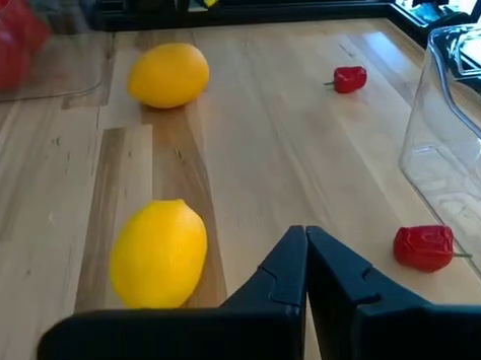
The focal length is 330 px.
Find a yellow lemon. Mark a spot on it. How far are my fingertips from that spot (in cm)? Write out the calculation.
Where the fingertips would meet: at (312, 240), depth ≈ 10.9 cm
Yellow lemon: at (161, 244), depth ≈ 17.3 cm
Forward = object depth - fingertip depth = 17.3 - 10.9 = 6.4 cm
Right of the fingertips ≈ -7.3 cm
Down from the fingertips ≈ 1.4 cm
Total distance = sqrt(forward^2 + right^2 + down^2) = sqrt(6.4^2 + (-7.3)^2 + 1.4^2) = 9.8 cm
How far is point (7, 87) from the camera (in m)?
0.319
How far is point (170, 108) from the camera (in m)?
0.333
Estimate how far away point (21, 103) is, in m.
0.324
